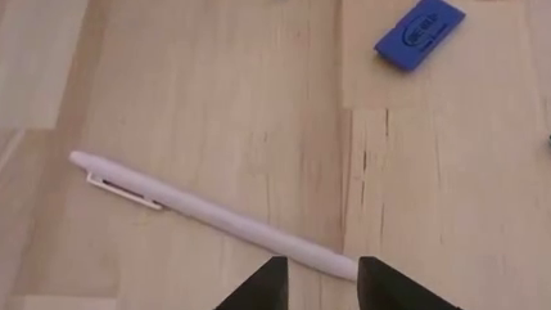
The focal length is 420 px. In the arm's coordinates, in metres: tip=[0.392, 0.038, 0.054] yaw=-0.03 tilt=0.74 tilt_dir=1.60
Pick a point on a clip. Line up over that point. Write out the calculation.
Clip: at (126, 193)
Going straight down, the gripper lands at: (326, 306)
Error right in the picture ≈ -0.089 m
Error up in the picture ≈ 0.050 m
Picture right, in the arm's axes = (cos(yaw), sin(yaw)) = (cos(-0.03), sin(-0.03)) = (1.000, -0.030)
Picture up, in the arm's axes = (-sin(yaw), cos(yaw)) = (0.030, 1.000)
Move = error right × picture right + error up × picture up = -0.089 × (1.000, -0.030) + 0.050 × (0.030, 1.000) = (-0.087, 0.053) m
Goal = tip + move = (0.392, 0.038) + (-0.087, 0.053) = (0.305, 0.091) m
Length of the move = √((-0.087)² + 0.053²) = 0.102 m
Lined up before moving (within 0.02 m)? 0.102 ≥ 0.02, so no
